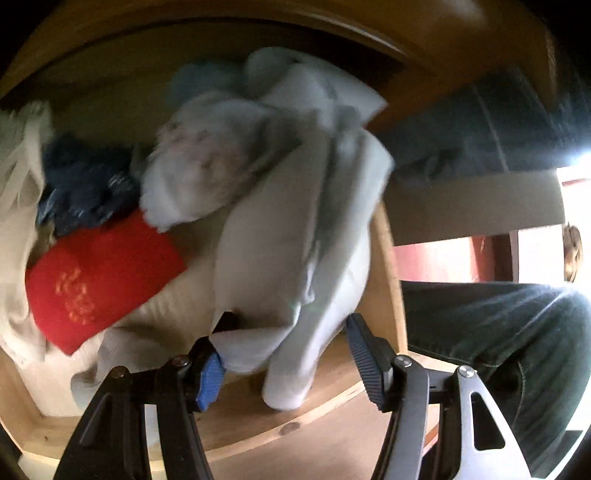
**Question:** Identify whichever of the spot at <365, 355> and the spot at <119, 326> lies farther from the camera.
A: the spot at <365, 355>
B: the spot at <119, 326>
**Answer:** B: the spot at <119, 326>

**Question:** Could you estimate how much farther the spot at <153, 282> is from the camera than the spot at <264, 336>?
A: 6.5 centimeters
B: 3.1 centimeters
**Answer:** A: 6.5 centimeters

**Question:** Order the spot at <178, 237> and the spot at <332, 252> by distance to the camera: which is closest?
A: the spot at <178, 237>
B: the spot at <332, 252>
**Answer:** B: the spot at <332, 252>

